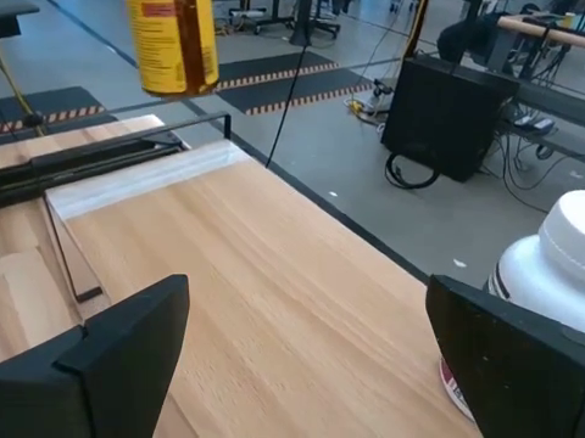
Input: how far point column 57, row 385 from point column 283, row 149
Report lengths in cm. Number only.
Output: 260
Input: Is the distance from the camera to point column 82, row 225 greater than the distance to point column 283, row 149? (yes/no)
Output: No
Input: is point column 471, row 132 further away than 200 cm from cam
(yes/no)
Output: Yes
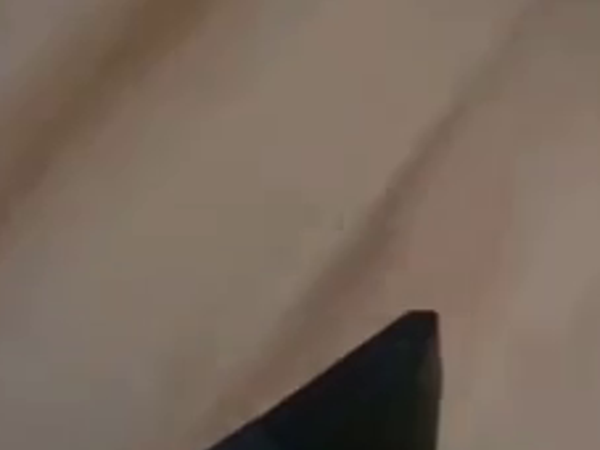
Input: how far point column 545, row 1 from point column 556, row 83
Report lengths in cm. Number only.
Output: 3
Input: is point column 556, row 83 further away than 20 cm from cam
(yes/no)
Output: Yes
